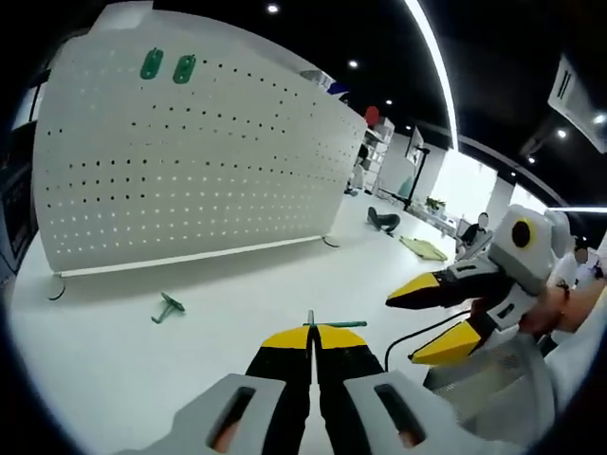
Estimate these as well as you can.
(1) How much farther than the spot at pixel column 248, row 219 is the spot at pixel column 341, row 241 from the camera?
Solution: 24.8 centimeters
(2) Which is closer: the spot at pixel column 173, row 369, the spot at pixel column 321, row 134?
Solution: the spot at pixel column 173, row 369
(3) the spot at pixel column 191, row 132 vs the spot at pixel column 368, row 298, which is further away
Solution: the spot at pixel column 368, row 298
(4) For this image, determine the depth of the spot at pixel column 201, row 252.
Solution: 33.9 centimeters
